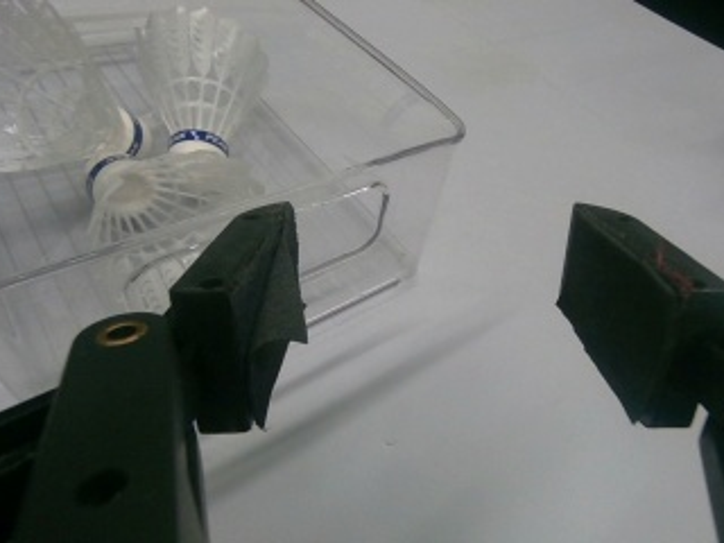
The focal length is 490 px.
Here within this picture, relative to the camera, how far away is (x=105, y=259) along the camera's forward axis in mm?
121

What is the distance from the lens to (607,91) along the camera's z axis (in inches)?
15.73

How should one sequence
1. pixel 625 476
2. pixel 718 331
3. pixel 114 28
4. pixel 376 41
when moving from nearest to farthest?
1. pixel 718 331
2. pixel 625 476
3. pixel 114 28
4. pixel 376 41

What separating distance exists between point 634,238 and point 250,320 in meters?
0.069

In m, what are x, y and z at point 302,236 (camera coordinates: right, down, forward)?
(-0.028, -0.017, 0.238)

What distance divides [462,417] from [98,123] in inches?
7.48

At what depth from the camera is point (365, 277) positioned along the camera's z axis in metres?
0.227

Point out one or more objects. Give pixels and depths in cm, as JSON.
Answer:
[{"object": "shuttlecocks", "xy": [195, 143], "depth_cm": 22.3}]

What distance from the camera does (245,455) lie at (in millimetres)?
167

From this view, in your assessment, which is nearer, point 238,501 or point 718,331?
point 718,331

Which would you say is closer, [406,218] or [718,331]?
[718,331]

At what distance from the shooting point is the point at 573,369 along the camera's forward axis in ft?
0.682

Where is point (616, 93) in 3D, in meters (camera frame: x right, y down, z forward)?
(0.218, -0.152, 0.400)

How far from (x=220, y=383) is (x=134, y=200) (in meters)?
0.156

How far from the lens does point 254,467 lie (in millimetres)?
166

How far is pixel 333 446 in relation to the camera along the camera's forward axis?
0.173 metres

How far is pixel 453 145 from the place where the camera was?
0.569ft

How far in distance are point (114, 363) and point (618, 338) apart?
0.267 ft
